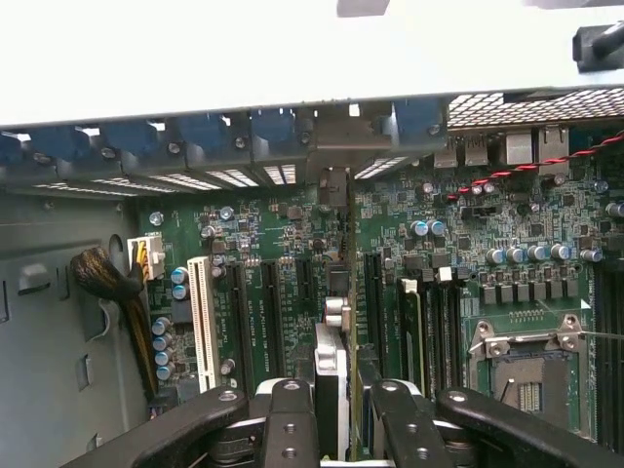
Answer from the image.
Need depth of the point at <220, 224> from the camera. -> The point at <220, 224> sits about 23 cm away.
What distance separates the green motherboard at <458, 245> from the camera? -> Roughly 23 cm.
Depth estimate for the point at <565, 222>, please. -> About 24 cm from the camera.
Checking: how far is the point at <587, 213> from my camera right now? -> Looks like 24 cm.
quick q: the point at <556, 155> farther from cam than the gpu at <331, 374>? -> Yep.
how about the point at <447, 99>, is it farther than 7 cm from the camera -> Yep.
